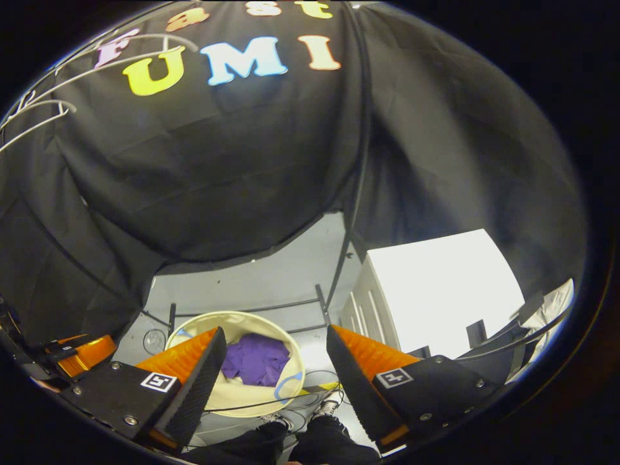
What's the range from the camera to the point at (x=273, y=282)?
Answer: 112.0 cm.
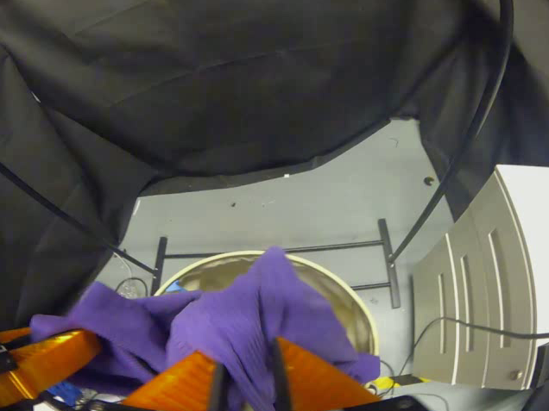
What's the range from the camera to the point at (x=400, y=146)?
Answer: 114.2 cm.
